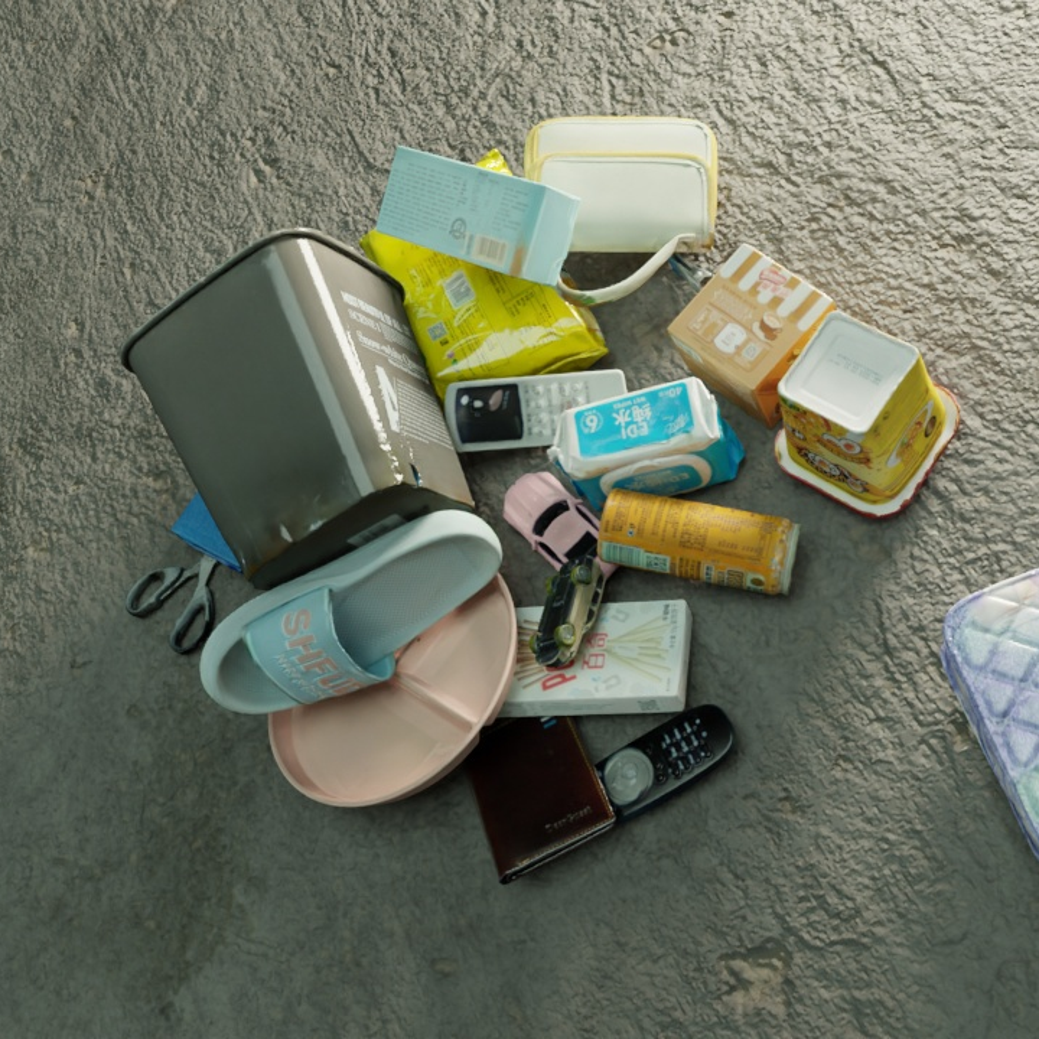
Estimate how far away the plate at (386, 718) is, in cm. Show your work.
Opposite edges: (276, 764), (516, 616)
Real size across the line of sight: about 22.2 cm
Size in the image = sqrt((516 - 276)^2 + (764 - 616)^2) = 282 px
Focal length: about 1320 px
Distance from the camera = focal length * real size / size in the image = 1320 * 22.2 / 282 = 103.9 cm
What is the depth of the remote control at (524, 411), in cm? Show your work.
Opposite edges: (444, 406), (627, 391)
Real size across the line of sight: about 15.0 cm
Size in the image = sqrt((627 - 444)^2 + (406 - 391)^2) = 184 px
Distance from the camera = focal length * real size / size in the image = 1320 * 15.0 / 184 = 107.6 cm
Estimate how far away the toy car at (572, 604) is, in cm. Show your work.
Opposite edges: (586, 554), (551, 668)
Real size across the line of sight: about 9.0 cm
Size in the image = sqrt((586 - 551)^2 + (668 - 554)^2) = 119 px
Distance from the camera = focal length * real size / size in the image = 1320 * 9.0 / 119 = 99.8 cm
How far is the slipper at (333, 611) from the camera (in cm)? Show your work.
Opposite edges: (206, 691), (502, 547)
Real size across the line of sight: about 24.8 cm
Size in the image = sqrt((502 - 206)^2 + (691 - 547)^2) = 329 px
Distance from the camera = focal length * real size / size in the image = 1320 * 24.8 / 329 = 99.5 cm
